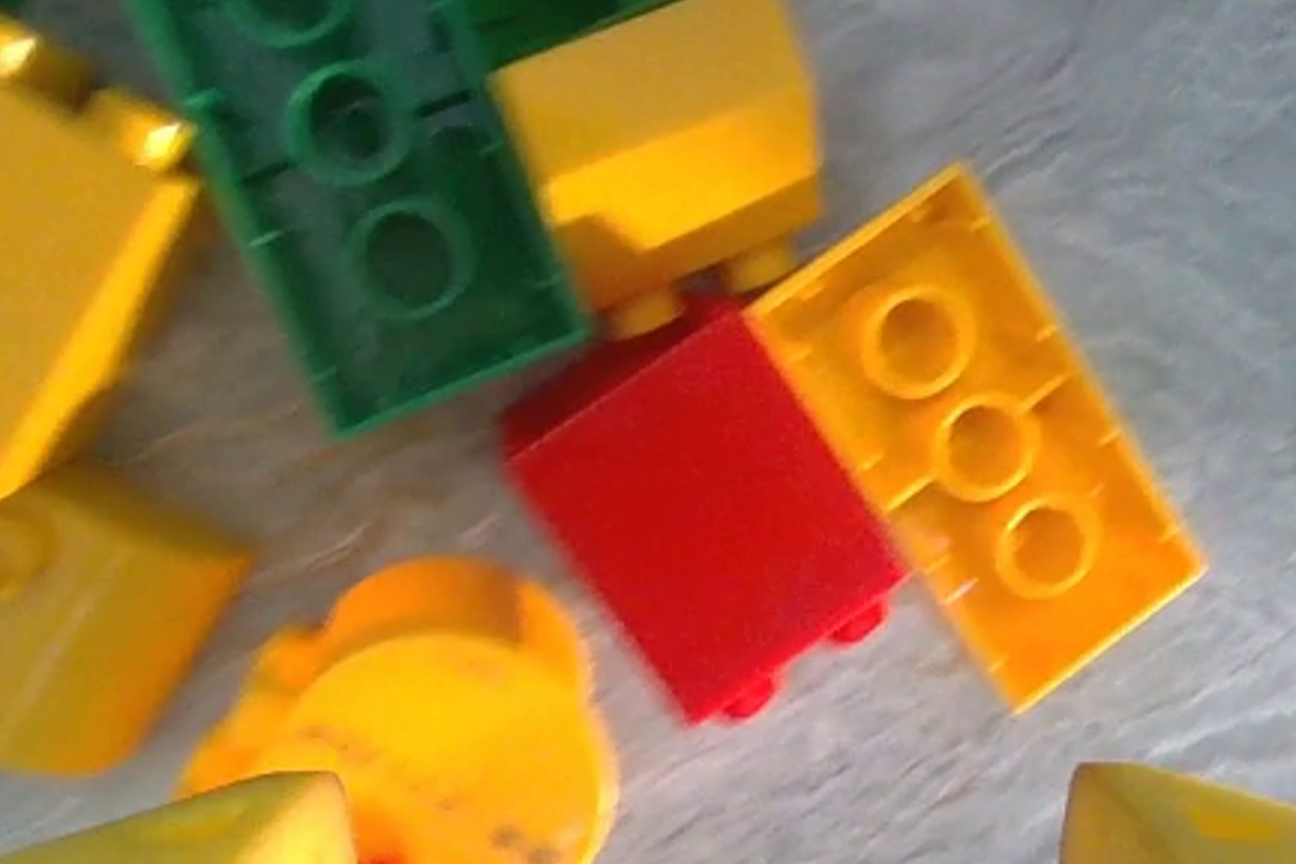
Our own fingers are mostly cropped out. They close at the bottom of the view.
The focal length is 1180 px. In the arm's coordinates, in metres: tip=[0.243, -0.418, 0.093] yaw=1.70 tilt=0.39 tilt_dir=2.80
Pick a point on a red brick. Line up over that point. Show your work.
Red brick: at (703, 505)
Spot straight below the gripper: (637, 668)
Error right in the picture ≈ 0.007 m
Error up in the picture ≈ 0.018 m
Picture right, in the arm's axes = (cos(yaw), sin(yaw)) = (cos(1.70), sin(1.70)) = (-0.129, 0.992)
Picture up, in the arm's axes = (-sin(yaw), cos(yaw)) = (-0.992, -0.129)
Move = error right × picture right + error up × picture up = 0.007 × (-0.129, 0.992) + 0.018 × (-0.992, -0.129) = (-0.019, 0.005) m
Goal = tip + move = (0.243, -0.418) + (-0.019, 0.005) = (0.224, -0.413) m
Length of the move = √((-0.019)² + 0.005²) = 0.01965 m
Already lined up (within 0.02 m)? 0.01965 < 0.02, so yes
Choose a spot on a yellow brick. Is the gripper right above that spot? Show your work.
Yellow brick: at (982, 436)
Spot straight below the gripper: (637, 668)
Error right in the picture ≈ 0.045 m
Error up in the picture ≈ 0.023 m
Picture right, in the arm's axes = (cos(yaw), sin(yaw)) = (cos(1.70), sin(1.70)) = (-0.129, 0.992)
Picture up, in the arm's axes = (-sin(yaw), cos(yaw)) = (-0.992, -0.129)
Move = error right × picture right + error up × picture up = 0.045 × (-0.129, 0.992) + 0.023 × (-0.992, -0.129) = (-0.029, 0.042) m
Goal = tip + move = (0.243, -0.418) + (-0.029, 0.042) = (0.214, -0.376) m
Length of the move = √((-0.029)² + 0.042²) = 0.051 m
Lined up (within 0.02 m)? 0.051 ≥ 0.02, so no
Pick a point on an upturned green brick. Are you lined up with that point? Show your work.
Upturned green brick: at (328, 151)
Spot straight below the gripper: (637, 668)
Error right in the picture ≈ -0.034 m
Error up in the picture ≈ 0.058 m
Picture right, in the arm's axes = (cos(yaw), sin(yaw)) = (cos(1.70), sin(1.70)) = (-0.129, 0.992)
Picture up, in the arm's axes = (-sin(yaw), cos(yaw)) = (-0.992, -0.129)
Move = error right × picture right + error up × picture up = -0.034 × (-0.129, 0.992) + 0.058 × (-0.992, -0.129) = (-0.053, -0.041) m
Goal = tip + move = (0.243, -0.418) + (-0.053, -0.041) = (0.190, -0.459) m
Length of the move = √((-0.053)² + (-0.041)²) = 0.067 m
Lined up (within 0.02 m)? 0.067 ≥ 0.02, so no
